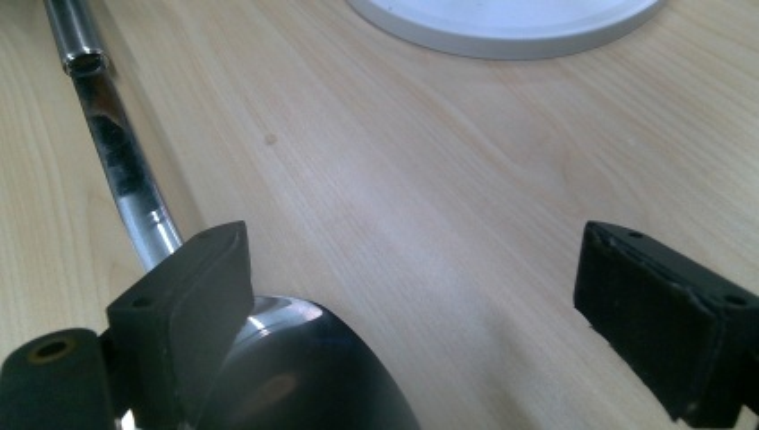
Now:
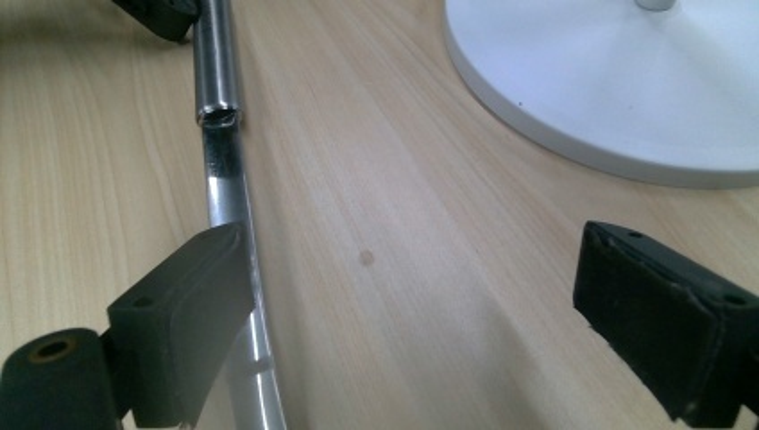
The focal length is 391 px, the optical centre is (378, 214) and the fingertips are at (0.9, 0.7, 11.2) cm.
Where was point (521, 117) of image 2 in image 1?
[394, 20]
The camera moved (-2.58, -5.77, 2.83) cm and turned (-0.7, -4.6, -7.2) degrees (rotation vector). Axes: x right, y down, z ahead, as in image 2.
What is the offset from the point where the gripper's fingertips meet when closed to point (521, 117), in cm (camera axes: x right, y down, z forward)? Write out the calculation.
Match in image 1: (394, 20)
Lens distortion: small
Corrected for the turn = (394, 20) rotated by (0.7, 4.6, 7.2) degrees = (451, 18)
Disparity in y = 18 - 117 = -99 px
Pixels from centre = 18 - 214 = -196 px
Depth = (focal length · move down - pixels from centre · move ahead) / disparity = (391 · (-5.77) - (-196) · 2.83) / (-99) = (-2256.07 - (-554.68)) / (-99) = -1701.39 / (-99) = 17.2 cm
Right of the camera = (x - centre x) · depth / focal length = (521 - 378) · 17.2 / 391 = 6.3 cm
Down from the camera = (y - centre y) · depth / focal length = (117 - 214) · 17.2 / 391 = -4.3 cm
Offset = (right, down, depth) - fingertips = (6.3, -4.3, 17.2) - (0.9, 0.7, 11.2) = (5.4, -5.0, 6.0) cm
Is that point where the fingertips would close? no
